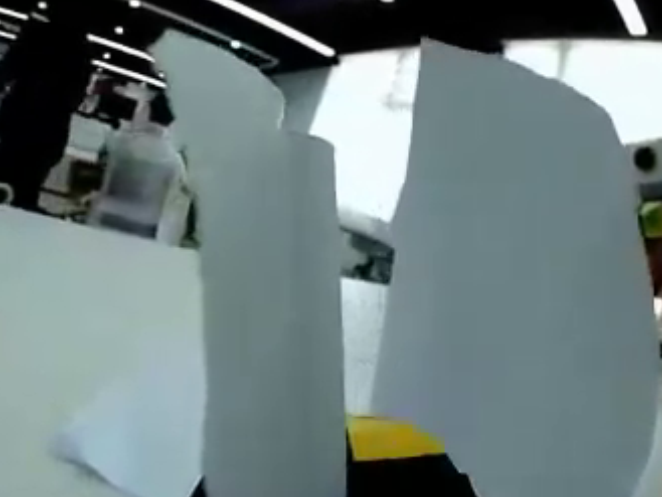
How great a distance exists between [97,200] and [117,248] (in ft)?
5.331

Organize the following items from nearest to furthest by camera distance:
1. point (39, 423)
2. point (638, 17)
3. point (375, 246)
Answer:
point (39, 423), point (638, 17), point (375, 246)

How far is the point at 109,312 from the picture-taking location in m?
0.561

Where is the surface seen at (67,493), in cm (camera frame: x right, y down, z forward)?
(-19.1, 18.6, 22.9)

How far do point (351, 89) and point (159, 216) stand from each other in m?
3.009

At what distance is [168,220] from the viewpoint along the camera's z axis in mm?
2691

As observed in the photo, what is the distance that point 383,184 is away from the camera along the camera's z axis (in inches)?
154.03

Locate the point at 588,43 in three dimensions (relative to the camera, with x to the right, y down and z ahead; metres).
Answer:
(1.942, -1.487, 2.466)

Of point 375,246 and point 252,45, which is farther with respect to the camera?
point 252,45

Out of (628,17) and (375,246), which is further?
(375,246)

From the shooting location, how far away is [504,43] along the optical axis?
120.45 inches

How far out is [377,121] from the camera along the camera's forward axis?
4.165m

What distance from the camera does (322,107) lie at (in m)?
4.976

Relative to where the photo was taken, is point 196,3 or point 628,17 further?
point 196,3

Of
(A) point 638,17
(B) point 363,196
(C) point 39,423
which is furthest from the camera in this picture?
(B) point 363,196

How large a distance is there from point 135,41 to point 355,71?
304.3 centimetres

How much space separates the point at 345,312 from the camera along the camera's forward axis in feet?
3.353

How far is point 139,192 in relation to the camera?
7.596 feet

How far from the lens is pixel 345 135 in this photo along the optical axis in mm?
4524

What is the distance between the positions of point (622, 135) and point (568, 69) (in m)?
0.715

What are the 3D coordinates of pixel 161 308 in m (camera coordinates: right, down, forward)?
(-0.278, 0.103, 0.659)

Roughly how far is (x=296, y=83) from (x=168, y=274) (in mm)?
4984

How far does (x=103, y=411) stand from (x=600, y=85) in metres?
3.202
